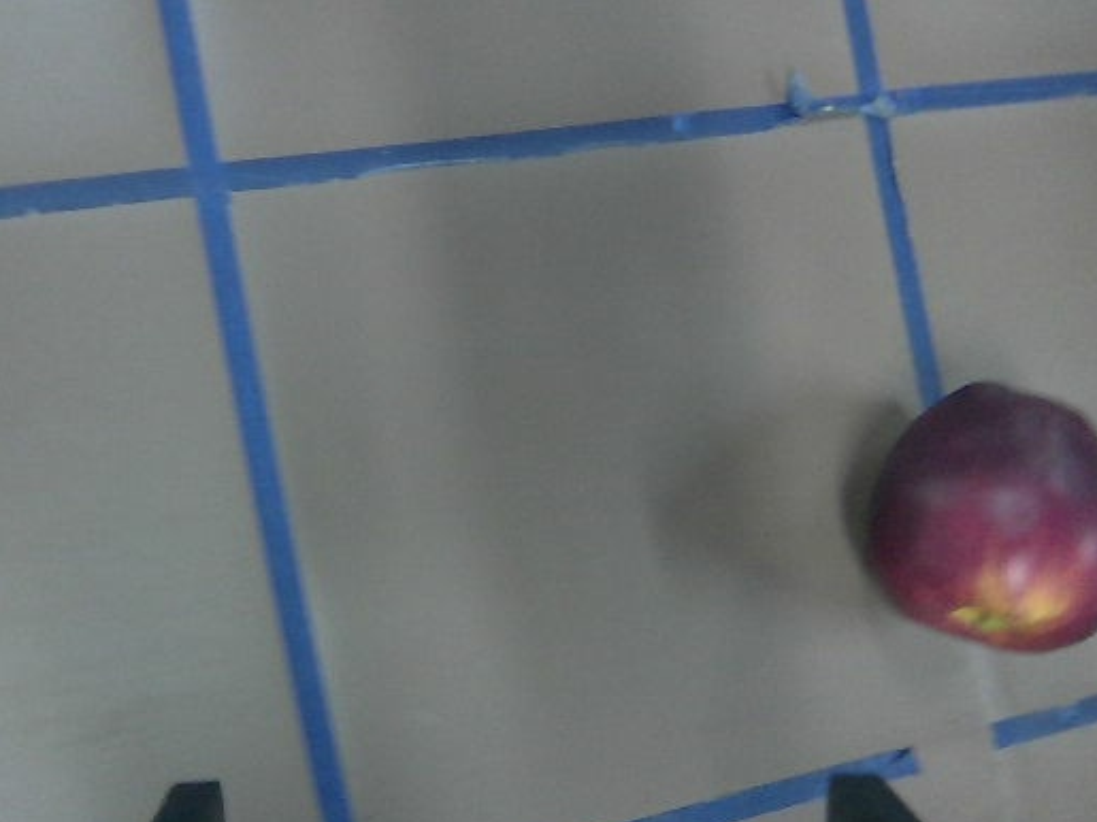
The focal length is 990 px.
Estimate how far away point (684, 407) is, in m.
0.35
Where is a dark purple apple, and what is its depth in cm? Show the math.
Position in the image: (993, 537)
Edges: (992, 384), (992, 644)
Apparent size = 644 − 384 = 260 px
Physical size ≈ 8.7 cm
Distance = focal length × physical size / apparent size = 990 × 8.7 / 260 = 33.1 cm
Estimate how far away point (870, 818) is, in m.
0.13
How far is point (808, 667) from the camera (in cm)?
35.0
